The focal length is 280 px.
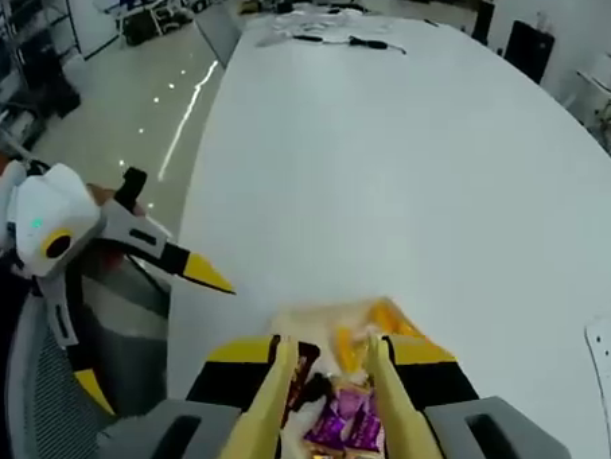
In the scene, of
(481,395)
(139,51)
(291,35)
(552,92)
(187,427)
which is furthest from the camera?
(139,51)

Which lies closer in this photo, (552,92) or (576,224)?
(576,224)

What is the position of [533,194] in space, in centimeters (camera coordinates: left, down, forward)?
(-43.4, -6.1, 41.4)

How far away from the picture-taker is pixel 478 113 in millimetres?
577

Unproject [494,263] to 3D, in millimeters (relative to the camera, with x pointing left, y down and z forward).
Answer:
(-269, 53, 343)

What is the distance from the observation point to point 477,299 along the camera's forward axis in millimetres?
315

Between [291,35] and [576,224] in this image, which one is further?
[291,35]

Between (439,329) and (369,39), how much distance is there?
40.10 inches

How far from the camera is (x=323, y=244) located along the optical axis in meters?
0.379

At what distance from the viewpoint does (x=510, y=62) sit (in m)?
1.705

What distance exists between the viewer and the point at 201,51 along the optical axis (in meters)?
3.472

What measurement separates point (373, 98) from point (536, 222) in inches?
17.65

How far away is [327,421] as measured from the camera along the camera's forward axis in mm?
229

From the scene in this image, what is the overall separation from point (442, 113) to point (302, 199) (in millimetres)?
417

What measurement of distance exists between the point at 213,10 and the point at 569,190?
1.307 m

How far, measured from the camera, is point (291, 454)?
8.78 inches

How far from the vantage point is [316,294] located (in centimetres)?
33.8

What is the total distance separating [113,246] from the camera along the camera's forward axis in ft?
0.679

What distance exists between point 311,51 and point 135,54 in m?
4.992

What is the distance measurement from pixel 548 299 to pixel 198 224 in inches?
21.13

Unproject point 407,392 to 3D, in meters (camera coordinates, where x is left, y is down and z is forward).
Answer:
(-0.027, 0.046, 0.067)

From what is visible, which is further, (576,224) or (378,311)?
(576,224)

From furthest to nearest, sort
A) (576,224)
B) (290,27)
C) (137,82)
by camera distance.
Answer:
1. (137,82)
2. (290,27)
3. (576,224)
